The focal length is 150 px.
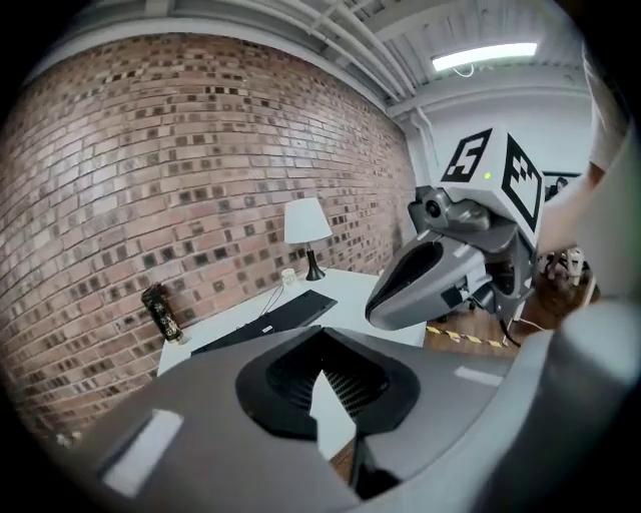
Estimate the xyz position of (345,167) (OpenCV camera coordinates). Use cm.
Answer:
(18.6, -63.5, 102.1)

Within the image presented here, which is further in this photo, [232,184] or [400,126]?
[400,126]

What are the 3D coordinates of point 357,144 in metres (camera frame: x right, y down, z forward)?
(0.324, -0.951, 1.132)

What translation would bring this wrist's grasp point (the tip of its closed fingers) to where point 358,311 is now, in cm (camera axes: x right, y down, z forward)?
(10.4, 11.5, 31.2)

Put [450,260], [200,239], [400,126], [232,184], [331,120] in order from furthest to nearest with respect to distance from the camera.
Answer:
[400,126] → [331,120] → [232,184] → [200,239] → [450,260]

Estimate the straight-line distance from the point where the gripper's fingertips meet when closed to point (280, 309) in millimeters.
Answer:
424

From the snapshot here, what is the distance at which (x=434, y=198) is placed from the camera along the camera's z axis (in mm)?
112

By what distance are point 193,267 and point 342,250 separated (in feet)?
2.739

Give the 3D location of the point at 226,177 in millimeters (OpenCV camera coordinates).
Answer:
(-382, -313, 528)

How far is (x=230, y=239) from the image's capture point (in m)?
0.563

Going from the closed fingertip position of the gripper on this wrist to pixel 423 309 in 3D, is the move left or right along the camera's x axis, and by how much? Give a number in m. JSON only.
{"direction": "right", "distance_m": 0.062}

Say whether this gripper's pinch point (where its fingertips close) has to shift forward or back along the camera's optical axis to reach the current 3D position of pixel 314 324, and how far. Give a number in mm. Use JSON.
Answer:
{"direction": "forward", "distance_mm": 291}

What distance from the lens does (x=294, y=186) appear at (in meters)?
0.752

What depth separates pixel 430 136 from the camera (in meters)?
1.827

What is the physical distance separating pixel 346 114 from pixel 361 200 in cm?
79.8

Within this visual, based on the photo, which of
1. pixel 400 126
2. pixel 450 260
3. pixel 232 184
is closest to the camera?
pixel 450 260

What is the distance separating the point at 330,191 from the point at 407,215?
1666 millimetres

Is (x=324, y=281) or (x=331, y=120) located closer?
(x=324, y=281)

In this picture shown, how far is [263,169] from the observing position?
63.3 centimetres

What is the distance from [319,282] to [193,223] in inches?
22.23

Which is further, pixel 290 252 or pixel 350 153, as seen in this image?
pixel 350 153

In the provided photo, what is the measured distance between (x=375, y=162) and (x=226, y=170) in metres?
1.376

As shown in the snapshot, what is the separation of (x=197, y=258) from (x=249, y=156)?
1.598 ft

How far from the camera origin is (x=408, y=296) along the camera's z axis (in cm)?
9.6

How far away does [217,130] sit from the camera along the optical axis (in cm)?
46.7

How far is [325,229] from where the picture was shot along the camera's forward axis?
0.634 m

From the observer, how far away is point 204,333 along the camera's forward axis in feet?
1.344
